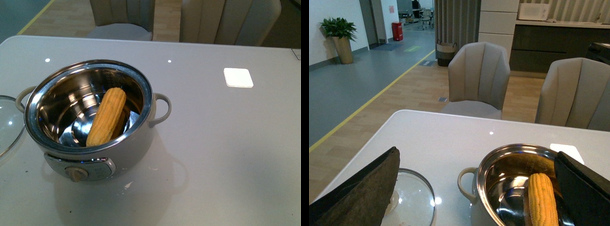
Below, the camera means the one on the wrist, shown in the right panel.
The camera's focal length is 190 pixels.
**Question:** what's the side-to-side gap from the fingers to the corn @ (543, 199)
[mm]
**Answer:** Around 148 mm to the right.

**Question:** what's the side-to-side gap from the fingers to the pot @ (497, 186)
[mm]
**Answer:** Around 79 mm to the right.

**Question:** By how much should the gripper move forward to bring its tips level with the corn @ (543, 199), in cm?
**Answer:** About 14.5 cm.

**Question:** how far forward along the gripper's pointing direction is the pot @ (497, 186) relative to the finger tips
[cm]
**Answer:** Something like 21.2 cm.

